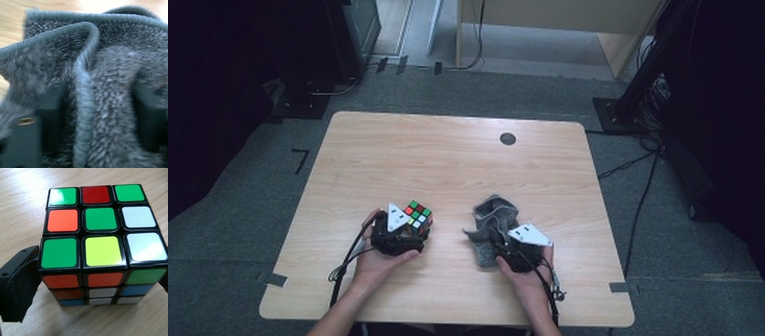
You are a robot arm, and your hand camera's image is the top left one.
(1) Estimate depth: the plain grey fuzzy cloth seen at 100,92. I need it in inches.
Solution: 3.2 in
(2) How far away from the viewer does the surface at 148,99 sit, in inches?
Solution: 3.0 in
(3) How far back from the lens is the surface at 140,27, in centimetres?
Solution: 10.1 cm
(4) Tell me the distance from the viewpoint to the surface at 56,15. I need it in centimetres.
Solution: 11.1 cm
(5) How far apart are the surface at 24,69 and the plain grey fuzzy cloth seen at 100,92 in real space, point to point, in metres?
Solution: 0.059 m
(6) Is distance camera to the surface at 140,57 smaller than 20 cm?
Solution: yes
